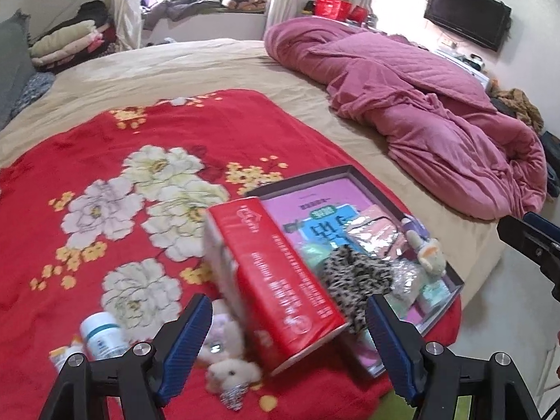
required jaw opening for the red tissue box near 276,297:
87 mm.
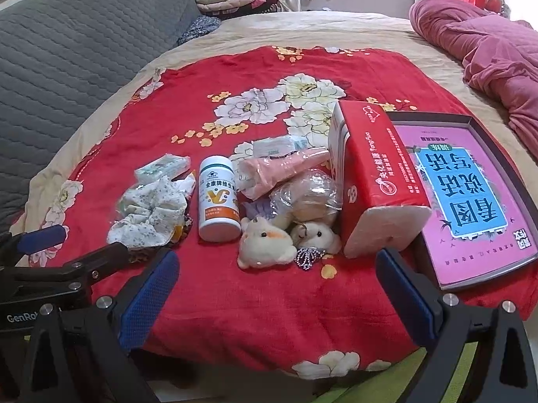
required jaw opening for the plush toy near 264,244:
53 mm.
